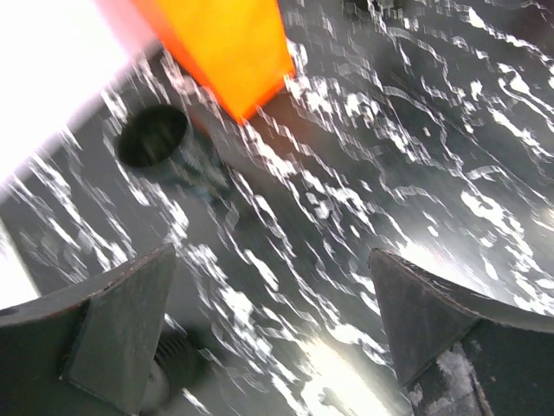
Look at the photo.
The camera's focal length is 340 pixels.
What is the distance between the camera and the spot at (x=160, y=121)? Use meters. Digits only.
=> 0.376
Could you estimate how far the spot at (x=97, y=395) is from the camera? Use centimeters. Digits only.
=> 8.5
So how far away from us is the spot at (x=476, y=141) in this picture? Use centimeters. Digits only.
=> 40.8
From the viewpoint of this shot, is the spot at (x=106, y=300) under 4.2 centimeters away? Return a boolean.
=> false
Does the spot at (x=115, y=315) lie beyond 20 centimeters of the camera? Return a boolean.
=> false
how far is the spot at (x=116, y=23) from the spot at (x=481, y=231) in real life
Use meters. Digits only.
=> 0.565
